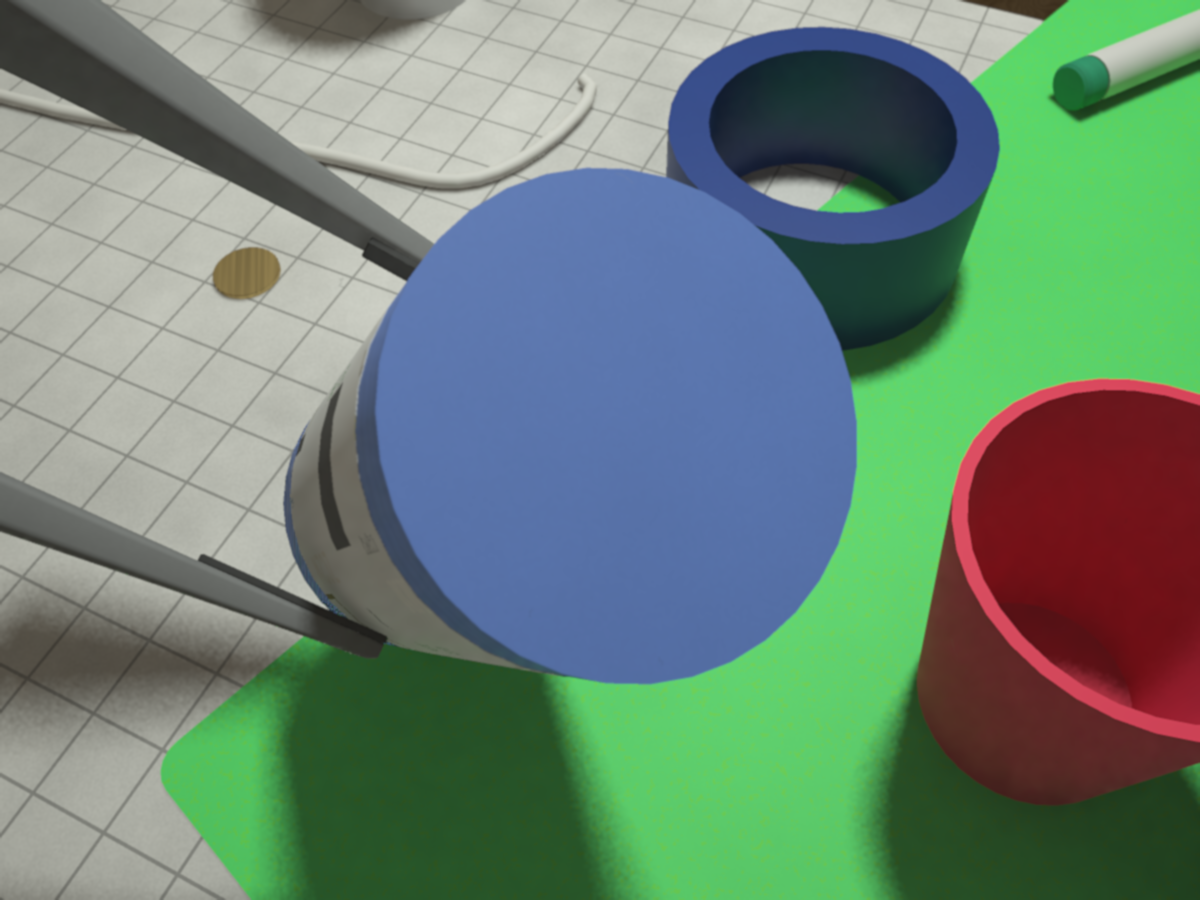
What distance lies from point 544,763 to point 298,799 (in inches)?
2.42

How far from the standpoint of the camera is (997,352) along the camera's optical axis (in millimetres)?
335

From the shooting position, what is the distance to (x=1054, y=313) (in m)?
0.343

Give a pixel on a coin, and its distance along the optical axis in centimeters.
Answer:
(246, 273), 35.9 centimeters

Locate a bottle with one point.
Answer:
(583,439)

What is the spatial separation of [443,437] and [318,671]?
0.582 ft

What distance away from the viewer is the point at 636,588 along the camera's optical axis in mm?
129

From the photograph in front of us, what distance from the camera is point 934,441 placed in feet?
1.038

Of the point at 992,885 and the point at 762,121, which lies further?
the point at 762,121

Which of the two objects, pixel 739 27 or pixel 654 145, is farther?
pixel 739 27

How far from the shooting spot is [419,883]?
0.818 feet

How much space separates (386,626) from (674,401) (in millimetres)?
75

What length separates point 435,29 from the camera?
1.432 feet

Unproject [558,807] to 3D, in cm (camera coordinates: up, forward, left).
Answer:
(-8.8, 25.9, 1.0)

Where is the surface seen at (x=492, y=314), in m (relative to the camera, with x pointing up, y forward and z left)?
(0.016, 0.127, 0.013)

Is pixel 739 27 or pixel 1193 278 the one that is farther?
pixel 739 27

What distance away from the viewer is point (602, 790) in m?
0.261

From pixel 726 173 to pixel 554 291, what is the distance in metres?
0.198

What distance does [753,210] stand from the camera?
305mm
